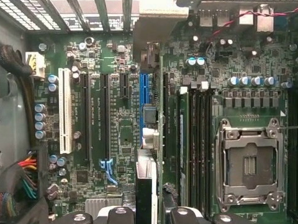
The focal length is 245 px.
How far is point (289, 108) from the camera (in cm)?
26.7
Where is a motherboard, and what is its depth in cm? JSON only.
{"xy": [125, 126], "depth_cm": 26.1}
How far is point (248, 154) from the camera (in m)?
0.27
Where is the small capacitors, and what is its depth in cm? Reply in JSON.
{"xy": [42, 126], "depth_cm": 25.0}
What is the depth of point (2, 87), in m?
0.21
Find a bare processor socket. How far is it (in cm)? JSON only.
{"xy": [248, 165], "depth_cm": 26.6}
